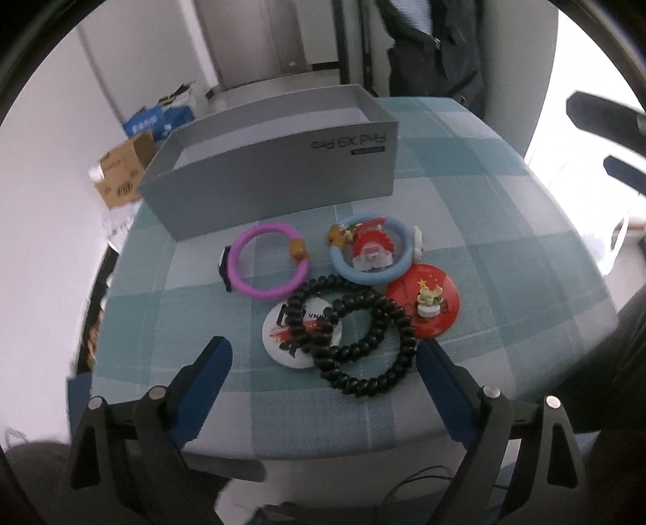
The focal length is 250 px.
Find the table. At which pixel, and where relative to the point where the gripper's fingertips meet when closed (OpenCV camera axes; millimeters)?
(485, 226), offset (120, -71, 22)

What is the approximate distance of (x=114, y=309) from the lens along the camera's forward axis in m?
0.154

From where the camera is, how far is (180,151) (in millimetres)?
192

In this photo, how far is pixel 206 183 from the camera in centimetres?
14.2

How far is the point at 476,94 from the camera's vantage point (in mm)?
297

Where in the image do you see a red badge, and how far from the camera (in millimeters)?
(424, 305), 119 millimeters

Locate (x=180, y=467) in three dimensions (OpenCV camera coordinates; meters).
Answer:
(-0.033, 0.045, 0.038)

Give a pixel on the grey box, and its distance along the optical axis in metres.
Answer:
[279, 186], 0.157 metres

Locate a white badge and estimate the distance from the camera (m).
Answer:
(297,343), 0.119 m

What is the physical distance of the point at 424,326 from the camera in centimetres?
11.8

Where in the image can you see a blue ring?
[374, 253]

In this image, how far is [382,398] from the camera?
10.8cm

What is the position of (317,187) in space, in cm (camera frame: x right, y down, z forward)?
(-0.4, -6.0, 16.3)

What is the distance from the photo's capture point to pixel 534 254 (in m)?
0.135

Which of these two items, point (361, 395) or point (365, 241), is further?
point (365, 241)

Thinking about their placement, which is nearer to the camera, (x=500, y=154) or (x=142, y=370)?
(x=142, y=370)

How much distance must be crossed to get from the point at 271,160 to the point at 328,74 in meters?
2.203

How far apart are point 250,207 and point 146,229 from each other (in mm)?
125

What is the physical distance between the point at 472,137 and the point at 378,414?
0.293 m

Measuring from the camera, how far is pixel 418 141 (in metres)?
0.218

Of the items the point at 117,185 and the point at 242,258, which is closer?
the point at 242,258

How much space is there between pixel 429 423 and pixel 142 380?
17.4 centimetres

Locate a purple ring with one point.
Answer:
(269, 263)
